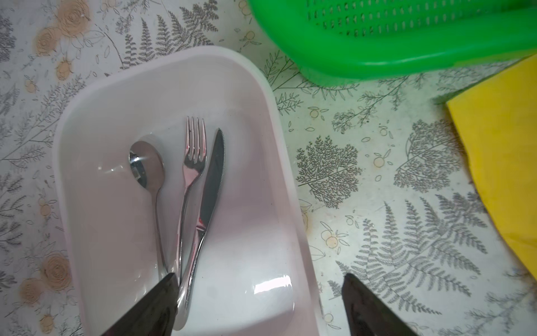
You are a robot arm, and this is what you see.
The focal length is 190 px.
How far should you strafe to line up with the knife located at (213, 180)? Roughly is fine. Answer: 4 centimetres left
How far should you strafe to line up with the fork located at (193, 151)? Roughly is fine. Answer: 6 centimetres left
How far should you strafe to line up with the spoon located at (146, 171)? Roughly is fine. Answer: 11 centimetres left
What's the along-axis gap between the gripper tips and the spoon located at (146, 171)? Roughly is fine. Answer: around 11 centimetres
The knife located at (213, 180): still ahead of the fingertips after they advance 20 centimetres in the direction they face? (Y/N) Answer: N
